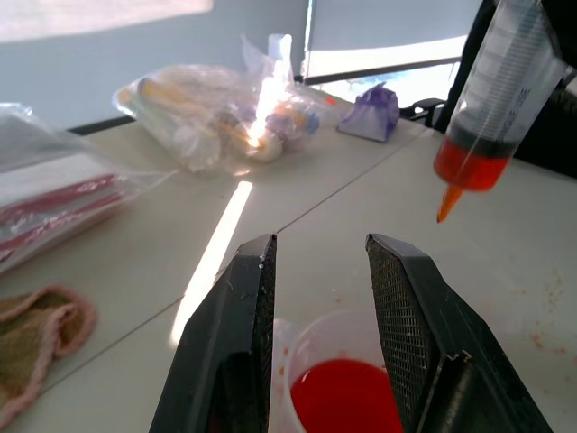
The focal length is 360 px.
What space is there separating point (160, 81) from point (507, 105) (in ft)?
1.789

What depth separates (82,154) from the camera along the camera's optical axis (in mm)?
416

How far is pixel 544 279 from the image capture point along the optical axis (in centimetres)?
39.9

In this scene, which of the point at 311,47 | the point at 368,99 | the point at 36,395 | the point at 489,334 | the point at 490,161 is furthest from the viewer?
the point at 311,47

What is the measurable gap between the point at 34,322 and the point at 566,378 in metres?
0.445

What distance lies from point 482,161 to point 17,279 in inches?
15.82

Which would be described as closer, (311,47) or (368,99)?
(368,99)

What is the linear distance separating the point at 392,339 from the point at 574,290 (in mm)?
434

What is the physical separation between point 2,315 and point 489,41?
382mm

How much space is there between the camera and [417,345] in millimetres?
65

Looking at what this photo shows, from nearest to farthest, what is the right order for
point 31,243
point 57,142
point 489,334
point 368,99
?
1. point 489,334
2. point 31,243
3. point 57,142
4. point 368,99

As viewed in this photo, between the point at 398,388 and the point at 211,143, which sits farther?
the point at 211,143

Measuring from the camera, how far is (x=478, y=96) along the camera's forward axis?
18.2cm

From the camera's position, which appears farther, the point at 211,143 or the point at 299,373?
the point at 211,143

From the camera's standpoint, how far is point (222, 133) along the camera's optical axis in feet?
1.668

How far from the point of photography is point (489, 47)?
6.79 inches

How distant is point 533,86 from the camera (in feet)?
0.535

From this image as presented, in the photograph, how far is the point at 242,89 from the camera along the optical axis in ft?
1.873

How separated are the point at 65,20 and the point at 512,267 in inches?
30.94

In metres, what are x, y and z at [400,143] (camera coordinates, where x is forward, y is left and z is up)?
(0.657, -0.210, 0.141)

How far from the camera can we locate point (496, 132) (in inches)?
7.18

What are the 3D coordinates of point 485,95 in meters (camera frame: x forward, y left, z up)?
(0.178, -0.100, 0.063)

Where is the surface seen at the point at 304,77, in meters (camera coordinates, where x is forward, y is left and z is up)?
(1.106, -0.051, 0.446)
